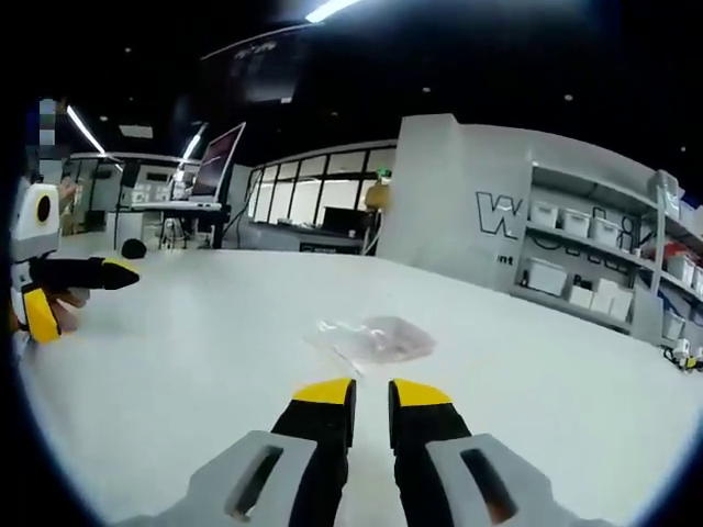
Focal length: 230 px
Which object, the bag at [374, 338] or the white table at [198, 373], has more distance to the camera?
The bag, I'd say.
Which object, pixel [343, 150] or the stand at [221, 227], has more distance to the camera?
Pixel [343, 150], I'd say.
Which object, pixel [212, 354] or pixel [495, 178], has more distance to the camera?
Pixel [495, 178], I'd say.
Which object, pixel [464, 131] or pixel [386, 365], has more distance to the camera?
Pixel [464, 131], I'd say.
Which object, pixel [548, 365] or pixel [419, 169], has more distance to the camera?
Pixel [419, 169], I'd say.
